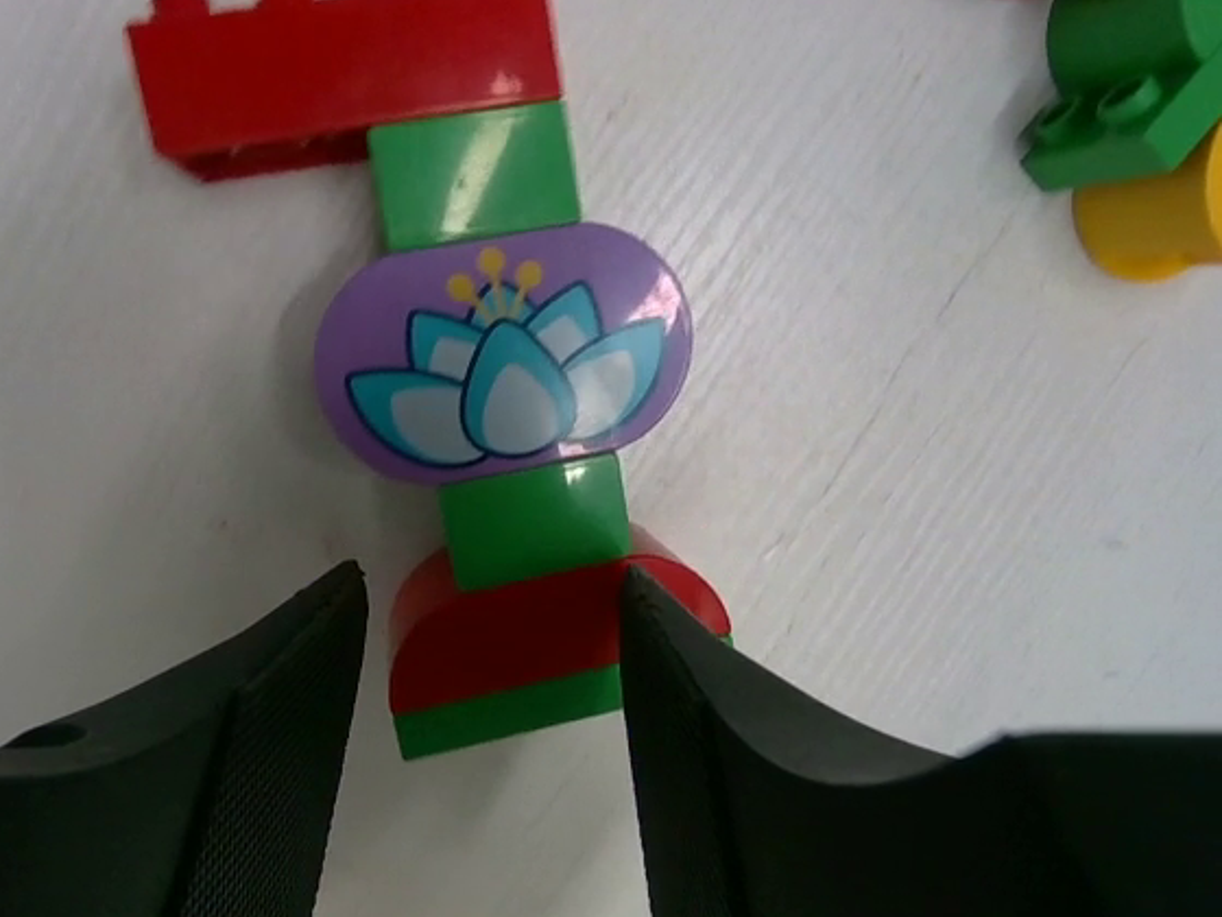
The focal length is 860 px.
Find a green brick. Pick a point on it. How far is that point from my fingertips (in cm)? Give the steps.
Where the fingertips would meet: pixel (487, 584), depth ≈ 14.9 cm
Green brick: pixel (472, 175), depth ≈ 13.6 cm
Ahead = object depth - fingertip depth = 13.6 - 14.9 = -1.3 cm
Right of the fingertips ≈ -0.2 cm
Down from the fingertips ≈ -6.6 cm
Distance = sqrt(ahead^2 + right^2 + down^2) = sqrt((-1.3)^2 + (-0.2)^2 + (-6.6)^2) = 6.7 cm
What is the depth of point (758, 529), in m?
0.19
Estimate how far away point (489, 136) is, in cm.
13.5
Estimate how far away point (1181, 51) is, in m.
0.15
